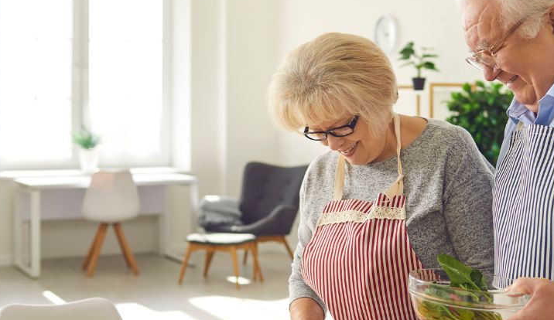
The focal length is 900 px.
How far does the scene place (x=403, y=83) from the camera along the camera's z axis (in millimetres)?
6778

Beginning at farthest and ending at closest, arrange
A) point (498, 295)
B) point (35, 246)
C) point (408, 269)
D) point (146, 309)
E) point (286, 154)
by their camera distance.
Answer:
point (286, 154), point (35, 246), point (146, 309), point (408, 269), point (498, 295)

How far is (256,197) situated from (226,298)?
1424 mm

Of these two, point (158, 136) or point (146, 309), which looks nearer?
point (146, 309)

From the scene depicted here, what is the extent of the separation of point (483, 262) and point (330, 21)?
6.14 meters

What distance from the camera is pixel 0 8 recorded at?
26.7 ft

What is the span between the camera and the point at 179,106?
878 cm

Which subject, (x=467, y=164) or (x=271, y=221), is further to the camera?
(x=271, y=221)

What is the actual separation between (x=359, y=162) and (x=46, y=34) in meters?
6.84

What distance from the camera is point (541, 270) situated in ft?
4.89

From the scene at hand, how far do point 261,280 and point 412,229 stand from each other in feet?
17.4

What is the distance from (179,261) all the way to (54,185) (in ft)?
4.45

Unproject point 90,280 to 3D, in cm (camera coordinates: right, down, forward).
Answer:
(-147, 96, 713)

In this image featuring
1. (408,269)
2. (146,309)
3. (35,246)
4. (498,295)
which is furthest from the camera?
(35,246)

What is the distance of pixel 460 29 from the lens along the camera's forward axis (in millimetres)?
5831

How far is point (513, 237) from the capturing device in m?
1.57

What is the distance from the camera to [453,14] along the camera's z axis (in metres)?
6.04

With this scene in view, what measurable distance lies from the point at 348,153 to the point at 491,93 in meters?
2.87

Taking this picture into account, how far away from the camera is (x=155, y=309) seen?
6.04 metres

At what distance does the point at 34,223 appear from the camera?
23.8ft

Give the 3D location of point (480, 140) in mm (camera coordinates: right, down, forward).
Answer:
(1050, -101, 4611)

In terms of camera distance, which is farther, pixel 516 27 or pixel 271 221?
pixel 271 221

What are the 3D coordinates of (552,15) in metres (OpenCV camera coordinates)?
(0.45, -0.24, 1.46)
